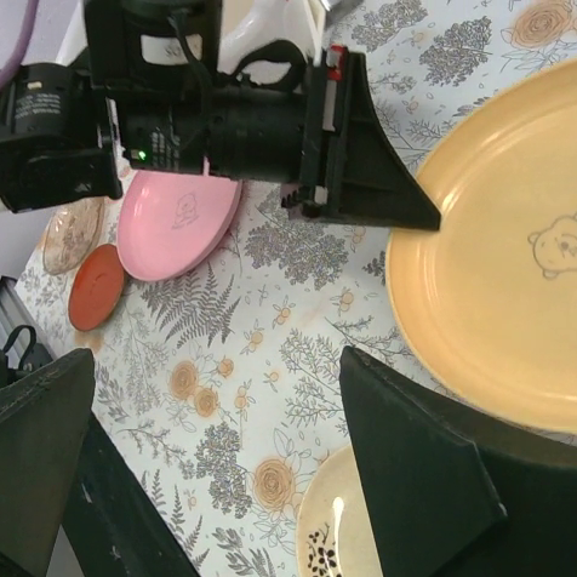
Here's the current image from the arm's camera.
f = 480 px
What's the distance to the pink plate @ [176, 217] from the camera position? In m, please.
Estimated at 0.571 metres.
Tell me which way, left or right, the TCP should go for the pink plate.
The answer is left.
